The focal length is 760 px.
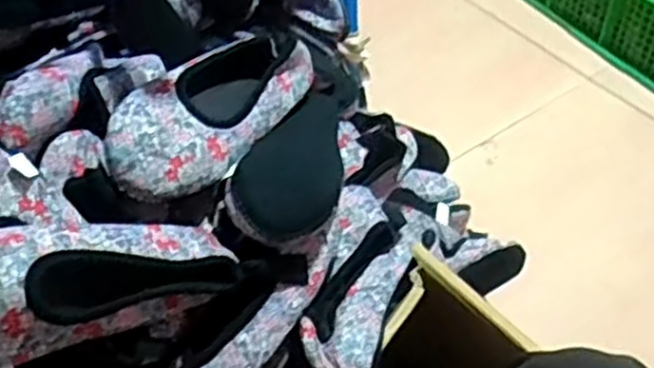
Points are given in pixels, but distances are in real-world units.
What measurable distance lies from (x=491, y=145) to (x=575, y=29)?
400 millimetres

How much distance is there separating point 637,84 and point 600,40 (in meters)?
0.141

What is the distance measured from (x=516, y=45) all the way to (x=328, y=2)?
0.629 m

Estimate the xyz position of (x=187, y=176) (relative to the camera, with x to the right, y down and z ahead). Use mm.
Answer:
(-120, -7, 660)

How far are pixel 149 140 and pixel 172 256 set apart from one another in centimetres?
10.7

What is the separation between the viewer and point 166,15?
0.846 m

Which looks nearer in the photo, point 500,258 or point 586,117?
point 500,258

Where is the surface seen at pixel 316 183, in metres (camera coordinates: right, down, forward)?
(-0.009, -0.001, 0.666)

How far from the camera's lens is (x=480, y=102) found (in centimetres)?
139.0

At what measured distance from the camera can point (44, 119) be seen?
64.6cm

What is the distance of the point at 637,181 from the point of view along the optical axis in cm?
123.2

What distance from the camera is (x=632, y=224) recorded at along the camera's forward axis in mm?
1133

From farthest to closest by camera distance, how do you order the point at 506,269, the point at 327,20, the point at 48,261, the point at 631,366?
the point at 327,20 → the point at 506,269 → the point at 48,261 → the point at 631,366

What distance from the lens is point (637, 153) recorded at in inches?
49.93

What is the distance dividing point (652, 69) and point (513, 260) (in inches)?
28.31

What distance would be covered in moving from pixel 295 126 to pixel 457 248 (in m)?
0.271

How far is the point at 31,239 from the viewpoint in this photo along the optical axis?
0.548m

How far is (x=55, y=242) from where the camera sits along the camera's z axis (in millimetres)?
554

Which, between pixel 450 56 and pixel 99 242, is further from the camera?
pixel 450 56

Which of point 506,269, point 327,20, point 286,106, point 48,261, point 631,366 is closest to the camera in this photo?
point 631,366

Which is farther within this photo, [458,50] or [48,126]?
[458,50]

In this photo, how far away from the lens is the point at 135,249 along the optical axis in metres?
0.586

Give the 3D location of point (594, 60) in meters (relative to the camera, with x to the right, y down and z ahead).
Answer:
(0.501, -0.231, 1.428)
